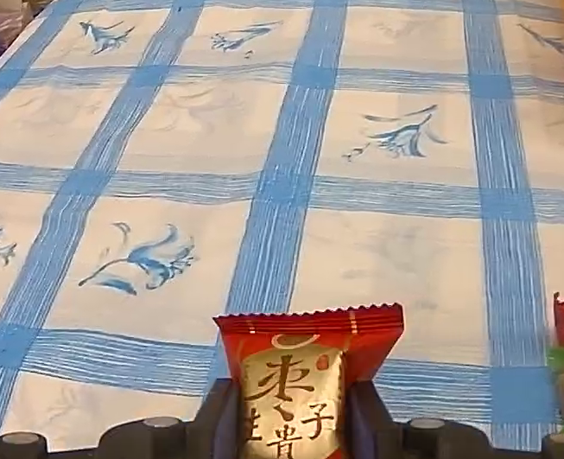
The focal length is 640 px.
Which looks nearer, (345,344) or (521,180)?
(345,344)

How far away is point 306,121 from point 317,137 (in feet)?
0.057

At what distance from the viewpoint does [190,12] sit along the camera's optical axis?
0.497m

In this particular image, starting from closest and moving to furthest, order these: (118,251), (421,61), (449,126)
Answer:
1. (118,251)
2. (449,126)
3. (421,61)

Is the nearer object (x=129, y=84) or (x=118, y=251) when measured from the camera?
(x=118, y=251)

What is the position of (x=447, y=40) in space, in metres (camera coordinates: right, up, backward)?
(0.118, 0.136, -0.438)

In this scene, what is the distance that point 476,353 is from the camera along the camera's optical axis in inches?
10.44

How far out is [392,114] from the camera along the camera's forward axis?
38.3 centimetres

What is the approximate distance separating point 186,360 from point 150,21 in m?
0.319

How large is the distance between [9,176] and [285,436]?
0.306 meters

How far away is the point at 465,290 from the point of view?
0.946 ft

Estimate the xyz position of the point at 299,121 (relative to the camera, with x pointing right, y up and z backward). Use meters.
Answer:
(0.010, 0.065, -0.384)

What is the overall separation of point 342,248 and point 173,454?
8.77 inches

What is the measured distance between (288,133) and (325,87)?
0.171ft

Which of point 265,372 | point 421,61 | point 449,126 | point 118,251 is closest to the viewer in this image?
point 265,372

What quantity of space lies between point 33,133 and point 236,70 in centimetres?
14.4

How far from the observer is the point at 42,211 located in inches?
13.77

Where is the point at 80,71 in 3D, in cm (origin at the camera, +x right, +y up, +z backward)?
(-15.0, 11.7, -45.2)

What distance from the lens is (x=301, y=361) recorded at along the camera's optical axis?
0.146 metres

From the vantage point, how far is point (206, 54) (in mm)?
447

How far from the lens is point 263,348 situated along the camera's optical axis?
0.149 m

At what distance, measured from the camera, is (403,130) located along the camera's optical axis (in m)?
0.372

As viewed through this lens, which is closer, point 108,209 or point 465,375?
point 465,375
